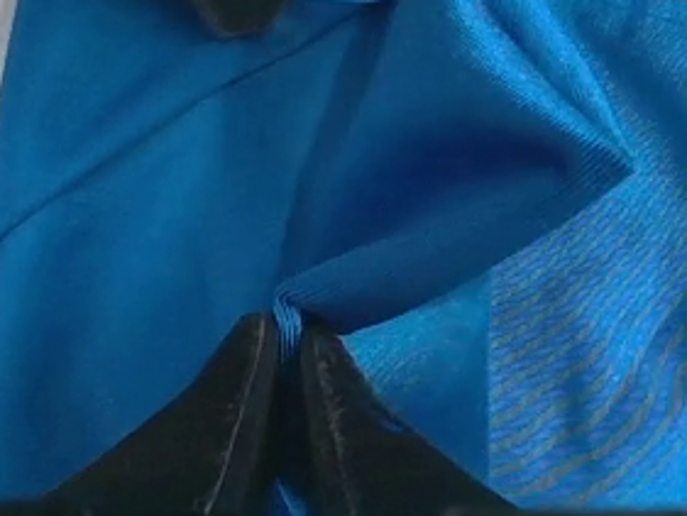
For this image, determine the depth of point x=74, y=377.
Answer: approx. 16.4 centimeters
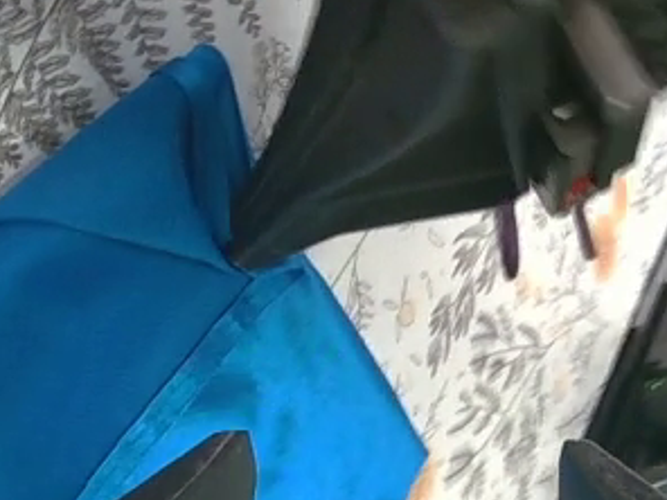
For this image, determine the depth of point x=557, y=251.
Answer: approx. 43.9 centimeters
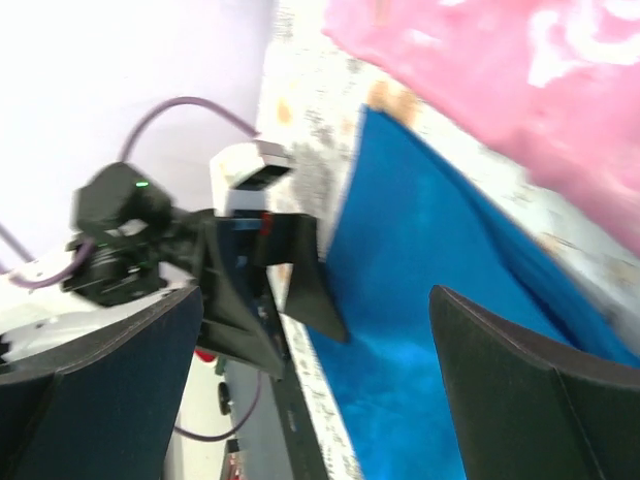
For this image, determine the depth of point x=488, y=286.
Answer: approx. 20.5 centimeters
